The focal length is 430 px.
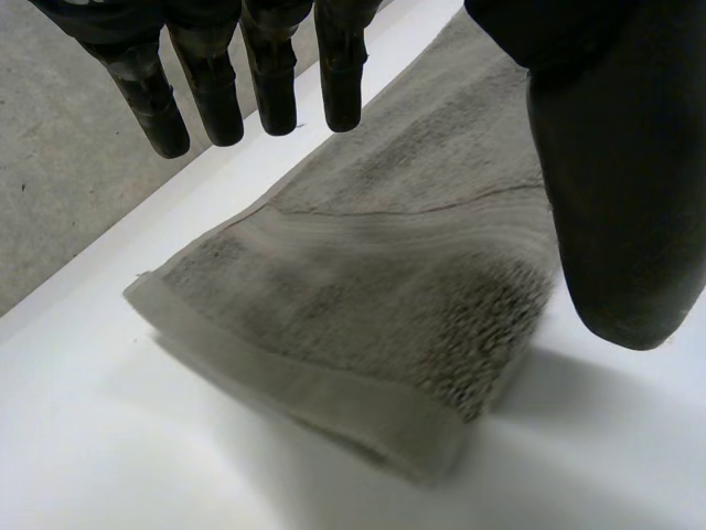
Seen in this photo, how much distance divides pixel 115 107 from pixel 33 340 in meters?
0.328

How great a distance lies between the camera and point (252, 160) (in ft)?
1.630

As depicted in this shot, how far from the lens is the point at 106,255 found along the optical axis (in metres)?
0.499

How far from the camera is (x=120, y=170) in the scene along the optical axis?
590 millimetres

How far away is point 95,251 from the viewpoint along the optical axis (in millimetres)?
537

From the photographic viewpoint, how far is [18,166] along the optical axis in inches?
20.45

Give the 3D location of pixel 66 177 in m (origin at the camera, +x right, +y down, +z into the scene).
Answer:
(-0.370, -0.118, 0.552)

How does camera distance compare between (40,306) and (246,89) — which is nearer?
(40,306)

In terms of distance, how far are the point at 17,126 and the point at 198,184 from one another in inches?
8.78

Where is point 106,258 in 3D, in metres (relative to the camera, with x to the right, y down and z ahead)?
(-0.280, -0.011, 0.487)

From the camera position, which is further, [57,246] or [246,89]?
[246,89]

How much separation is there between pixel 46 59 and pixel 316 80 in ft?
1.125

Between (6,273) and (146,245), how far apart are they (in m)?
0.226

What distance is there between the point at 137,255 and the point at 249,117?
32.7cm

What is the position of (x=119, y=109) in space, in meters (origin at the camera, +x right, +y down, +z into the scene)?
(-0.315, -0.214, 0.577)

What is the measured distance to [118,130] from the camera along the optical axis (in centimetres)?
58.0

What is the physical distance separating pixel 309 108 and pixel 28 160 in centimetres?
35.0

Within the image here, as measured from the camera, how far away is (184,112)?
24.75 inches

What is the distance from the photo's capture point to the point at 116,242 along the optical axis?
0.519m

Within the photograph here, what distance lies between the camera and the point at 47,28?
51.6 cm
